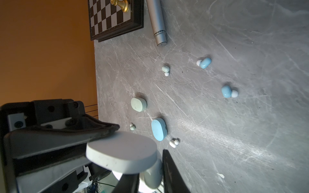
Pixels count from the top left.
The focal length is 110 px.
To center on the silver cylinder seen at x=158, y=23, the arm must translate right.
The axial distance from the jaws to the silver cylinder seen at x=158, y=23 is 242 mm.
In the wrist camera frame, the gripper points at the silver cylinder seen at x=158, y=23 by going up.
